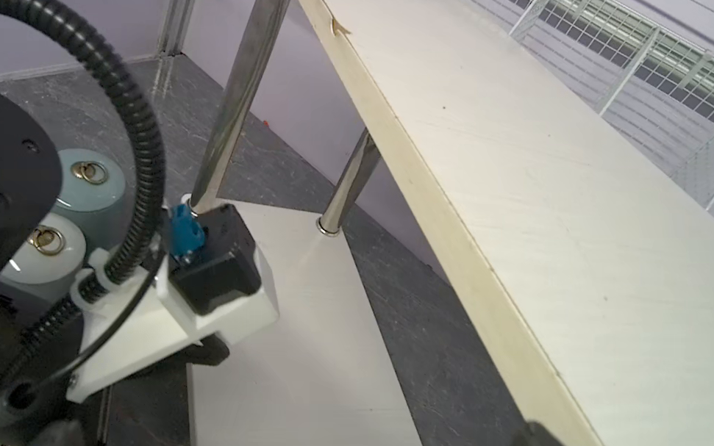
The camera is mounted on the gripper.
Is it the point at column 206, row 336 or the point at column 302, row 181 that's farther from the camera?
point at column 302, row 181
Is it the point at column 164, row 283 or the point at column 351, row 306 that's farther from the camera?
point at column 351, row 306
Is it the point at column 358, row 259 or the point at column 462, row 167 that's farther from the camera?
point at column 358, row 259
Please report the distance between the lens and the point at column 546, row 261. Report lengths in meters.
0.170
What's the length of the vector from the point at column 351, row 306 to the point at column 546, row 261 (meters)?
0.384
